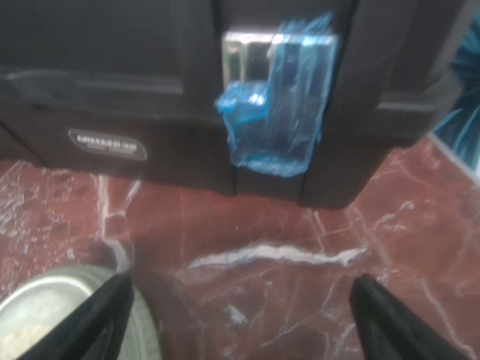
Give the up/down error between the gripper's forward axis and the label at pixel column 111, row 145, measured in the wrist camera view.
Up 0.014 m.

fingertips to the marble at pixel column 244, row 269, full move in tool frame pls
Right 0.002 m, down 0.058 m and forward 0.054 m.

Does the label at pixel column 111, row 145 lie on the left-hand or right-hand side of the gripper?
Left.

